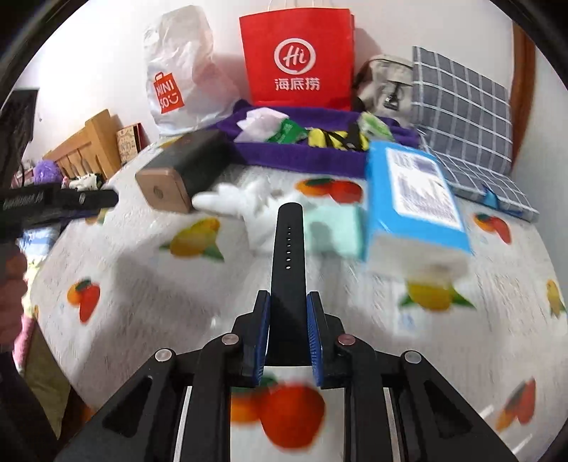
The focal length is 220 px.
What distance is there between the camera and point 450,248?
0.425 feet

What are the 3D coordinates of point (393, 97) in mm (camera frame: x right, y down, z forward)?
(216, -296, 338)

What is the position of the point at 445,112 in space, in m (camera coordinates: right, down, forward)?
(0.287, -0.237, 0.269)

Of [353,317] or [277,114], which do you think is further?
[277,114]

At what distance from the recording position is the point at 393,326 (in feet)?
0.487

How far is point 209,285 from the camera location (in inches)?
7.23

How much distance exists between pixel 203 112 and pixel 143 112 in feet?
1.557

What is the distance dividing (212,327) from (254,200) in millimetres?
132

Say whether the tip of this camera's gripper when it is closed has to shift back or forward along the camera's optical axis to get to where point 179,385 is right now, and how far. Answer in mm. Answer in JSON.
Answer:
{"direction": "back", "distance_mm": 70}

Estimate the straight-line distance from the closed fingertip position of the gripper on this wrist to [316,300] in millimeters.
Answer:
27

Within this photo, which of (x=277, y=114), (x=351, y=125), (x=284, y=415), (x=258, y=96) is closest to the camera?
(x=284, y=415)

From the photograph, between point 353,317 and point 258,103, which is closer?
point 353,317

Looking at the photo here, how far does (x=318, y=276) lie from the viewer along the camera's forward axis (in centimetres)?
18.5

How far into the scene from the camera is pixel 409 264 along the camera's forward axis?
0.155m

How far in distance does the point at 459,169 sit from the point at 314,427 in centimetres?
40.0

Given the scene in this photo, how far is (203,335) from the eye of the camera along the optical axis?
15.4cm

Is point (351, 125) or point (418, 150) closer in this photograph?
point (418, 150)

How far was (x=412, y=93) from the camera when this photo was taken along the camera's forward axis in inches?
11.04

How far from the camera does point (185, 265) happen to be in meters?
0.200

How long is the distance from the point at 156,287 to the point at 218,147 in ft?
0.667

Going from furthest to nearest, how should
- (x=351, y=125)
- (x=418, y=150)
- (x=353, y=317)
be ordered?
(x=351, y=125) → (x=418, y=150) → (x=353, y=317)

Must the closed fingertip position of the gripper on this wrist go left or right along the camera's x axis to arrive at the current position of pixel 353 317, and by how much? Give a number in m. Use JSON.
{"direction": "right", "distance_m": 0.049}

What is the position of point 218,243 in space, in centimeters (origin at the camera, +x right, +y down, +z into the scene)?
(-7.2, 0.2, 21.7)

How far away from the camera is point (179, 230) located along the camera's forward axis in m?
0.234

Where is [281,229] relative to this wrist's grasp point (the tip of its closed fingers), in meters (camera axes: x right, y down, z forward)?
(-0.006, -0.045, 0.029)

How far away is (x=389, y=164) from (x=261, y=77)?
0.376 metres

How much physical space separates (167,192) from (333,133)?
26.4 cm
